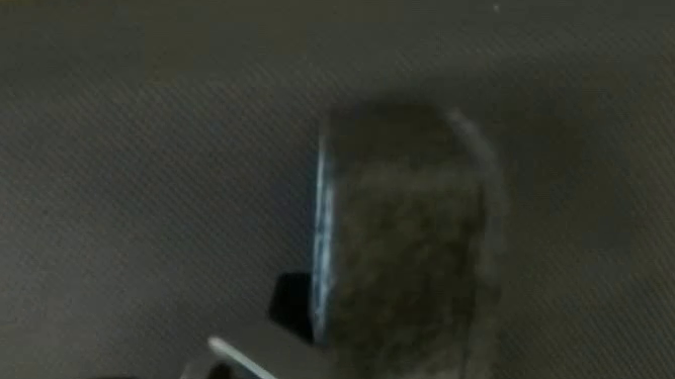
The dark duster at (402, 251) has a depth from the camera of 5.2in.
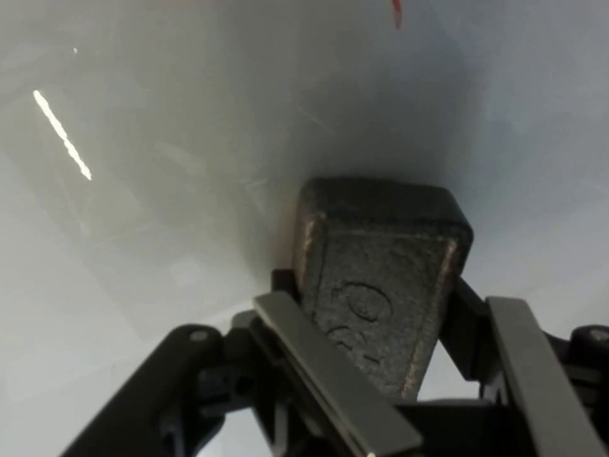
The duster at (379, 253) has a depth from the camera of 5.4in.
